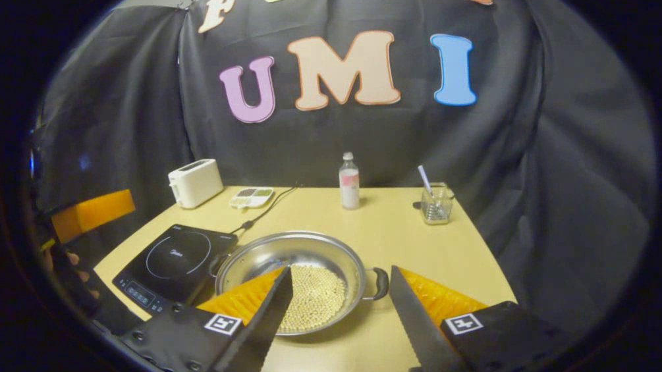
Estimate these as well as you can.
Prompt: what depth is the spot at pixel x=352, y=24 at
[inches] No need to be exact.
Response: Approximately 22in.

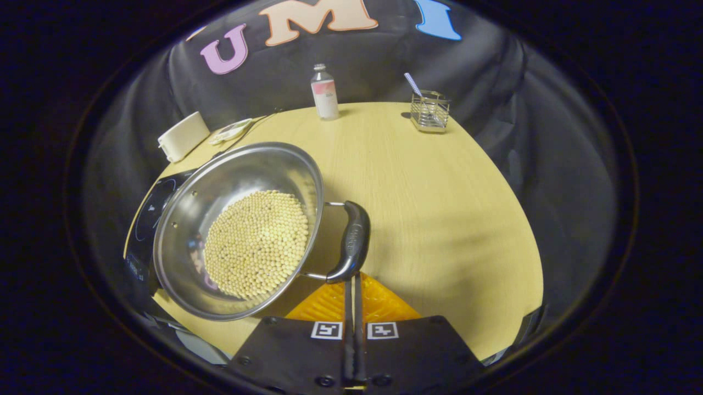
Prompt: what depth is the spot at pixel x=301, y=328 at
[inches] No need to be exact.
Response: Approximately 2in.

